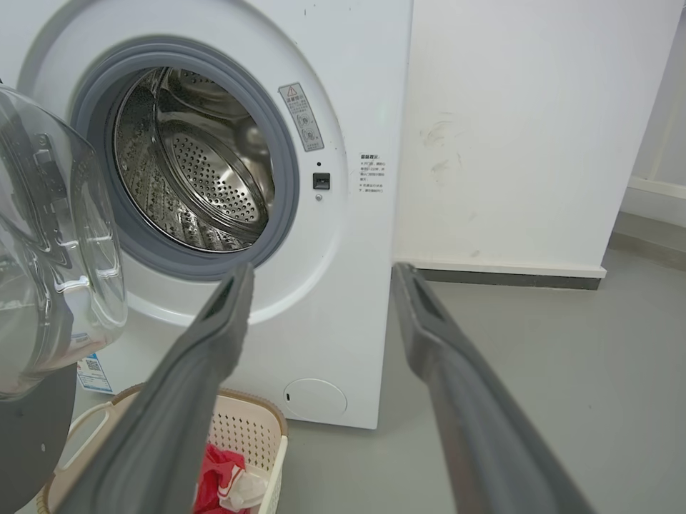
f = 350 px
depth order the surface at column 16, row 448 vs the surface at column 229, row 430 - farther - The surface at column 229, row 430
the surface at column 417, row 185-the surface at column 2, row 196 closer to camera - The surface at column 2, row 196
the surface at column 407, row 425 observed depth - 69.4 cm
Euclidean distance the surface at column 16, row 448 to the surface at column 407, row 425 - 61.8 cm
